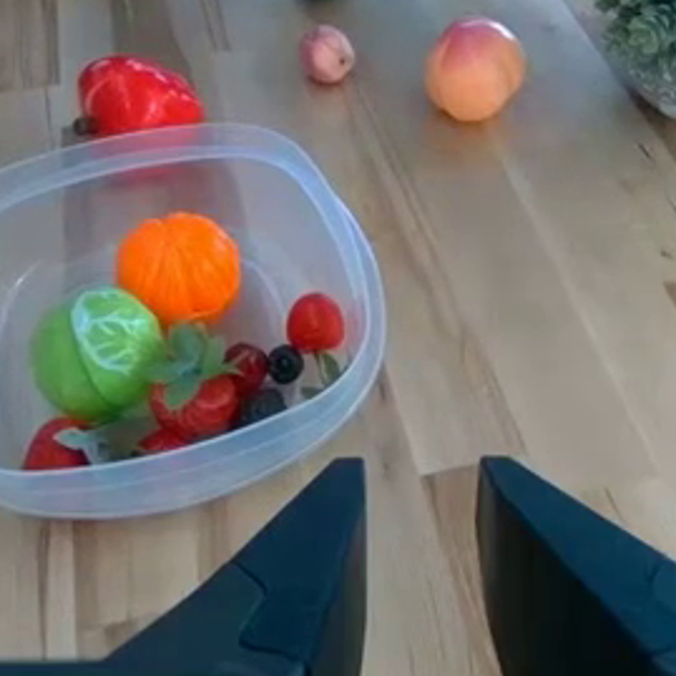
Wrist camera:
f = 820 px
[request] How long would the red pepper @ (x=134, y=96) be if I held it up to a ruler? Give it in centimeters.
[reply] 5.5
[request] What distance is there between the smaller pink fruit @ (x=325, y=46) and the red pepper @ (x=134, y=96)? Give it in centimeters.
[reply] 11.9
[request] Can you tell how far the smaller pink fruit @ (x=325, y=46) is from the camera? Give it in centimeters.
[reply] 45.3
[request] Can you tell how far the red pepper @ (x=134, y=96) is from the camera? Give it in centimeters.
[reply] 38.9
